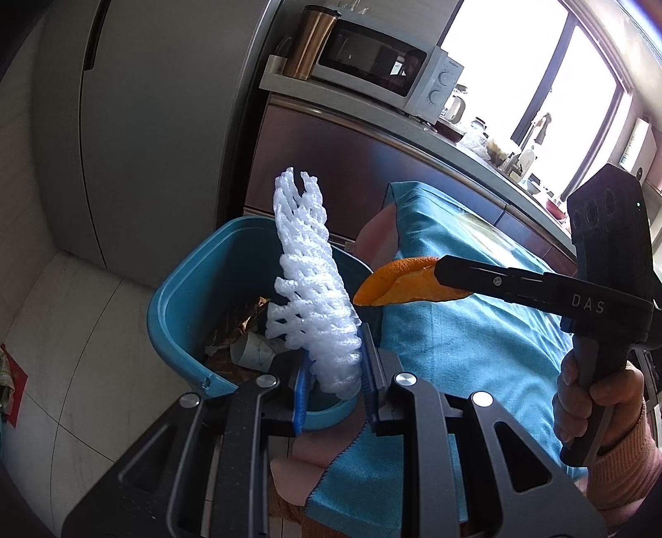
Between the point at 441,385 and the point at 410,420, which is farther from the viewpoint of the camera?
the point at 441,385

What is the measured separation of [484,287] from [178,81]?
0.613m

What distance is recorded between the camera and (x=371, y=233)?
0.500 meters

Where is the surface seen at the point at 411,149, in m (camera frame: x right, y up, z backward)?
(0.186, 0.287, -0.551)

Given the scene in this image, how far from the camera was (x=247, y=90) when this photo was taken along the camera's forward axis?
430 mm

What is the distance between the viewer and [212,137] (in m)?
0.450

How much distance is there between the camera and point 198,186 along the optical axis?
0.532 m

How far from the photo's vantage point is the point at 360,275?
0.294 metres

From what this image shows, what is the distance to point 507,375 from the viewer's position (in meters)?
0.174

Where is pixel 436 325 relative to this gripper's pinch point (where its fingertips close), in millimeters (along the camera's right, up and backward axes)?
(81, -11, -56)

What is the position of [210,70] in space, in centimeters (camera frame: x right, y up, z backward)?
(-24.4, 38.9, -34.5)

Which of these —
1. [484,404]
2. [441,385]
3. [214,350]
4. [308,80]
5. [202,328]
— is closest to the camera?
[484,404]

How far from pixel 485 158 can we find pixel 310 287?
120.0 cm

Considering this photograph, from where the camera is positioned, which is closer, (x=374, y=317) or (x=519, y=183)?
(x=374, y=317)

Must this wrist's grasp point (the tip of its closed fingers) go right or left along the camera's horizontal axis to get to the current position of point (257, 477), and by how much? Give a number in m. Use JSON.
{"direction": "left", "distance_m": 0.017}

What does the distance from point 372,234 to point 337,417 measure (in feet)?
1.276

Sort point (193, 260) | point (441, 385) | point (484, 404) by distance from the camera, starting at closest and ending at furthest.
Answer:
point (484, 404) < point (441, 385) < point (193, 260)

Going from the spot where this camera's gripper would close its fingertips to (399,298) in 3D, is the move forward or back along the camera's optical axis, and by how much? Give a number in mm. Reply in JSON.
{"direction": "forward", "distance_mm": 29}

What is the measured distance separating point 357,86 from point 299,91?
23.8 centimetres

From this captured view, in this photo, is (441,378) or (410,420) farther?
(441,378)

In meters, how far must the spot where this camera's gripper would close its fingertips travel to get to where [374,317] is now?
0.131

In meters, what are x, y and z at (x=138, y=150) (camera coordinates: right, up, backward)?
(-0.488, 0.292, -0.445)

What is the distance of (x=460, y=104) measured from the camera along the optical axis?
76.9 centimetres

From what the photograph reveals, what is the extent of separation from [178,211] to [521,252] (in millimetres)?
817

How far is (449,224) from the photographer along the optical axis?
344 mm

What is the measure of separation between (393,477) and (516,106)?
5.283 ft

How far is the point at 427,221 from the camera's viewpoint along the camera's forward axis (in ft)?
1.016
